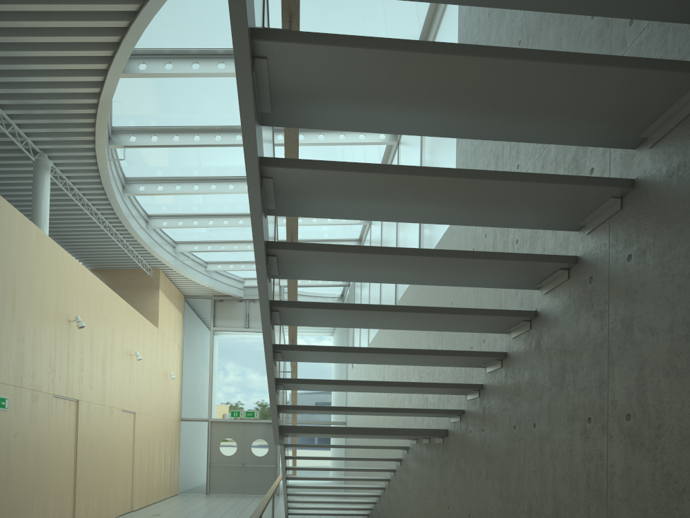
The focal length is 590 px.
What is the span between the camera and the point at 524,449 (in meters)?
3.31

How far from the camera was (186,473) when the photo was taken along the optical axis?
1568 cm

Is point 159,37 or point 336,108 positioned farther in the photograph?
point 159,37

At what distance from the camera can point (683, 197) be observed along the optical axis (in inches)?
87.7

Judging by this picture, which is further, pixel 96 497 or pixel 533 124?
pixel 96 497

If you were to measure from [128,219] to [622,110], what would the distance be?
10037mm

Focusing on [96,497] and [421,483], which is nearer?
[421,483]

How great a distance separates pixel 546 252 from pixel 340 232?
1066 cm

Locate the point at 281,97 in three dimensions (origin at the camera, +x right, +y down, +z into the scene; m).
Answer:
(-0.23, -0.55, 2.34)

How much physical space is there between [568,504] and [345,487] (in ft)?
20.4

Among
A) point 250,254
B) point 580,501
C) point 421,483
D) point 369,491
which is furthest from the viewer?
point 250,254

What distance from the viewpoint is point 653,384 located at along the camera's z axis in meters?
2.19

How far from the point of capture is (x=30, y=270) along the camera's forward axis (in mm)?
7521

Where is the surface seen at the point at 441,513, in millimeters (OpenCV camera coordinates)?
(898, 2283, 5023)

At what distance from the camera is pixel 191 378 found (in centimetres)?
1653

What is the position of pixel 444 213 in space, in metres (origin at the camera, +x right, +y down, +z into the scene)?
(0.45, -0.20, 2.85)

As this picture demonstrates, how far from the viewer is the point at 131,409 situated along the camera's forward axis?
11387 mm

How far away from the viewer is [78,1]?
20.1ft

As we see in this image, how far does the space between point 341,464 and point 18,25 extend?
12840 mm

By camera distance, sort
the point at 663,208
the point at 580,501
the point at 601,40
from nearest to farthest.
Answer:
the point at 663,208 < the point at 580,501 < the point at 601,40

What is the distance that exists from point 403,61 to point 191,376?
51.2ft

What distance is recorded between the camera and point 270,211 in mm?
2884

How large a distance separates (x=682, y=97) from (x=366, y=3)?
17.5 feet
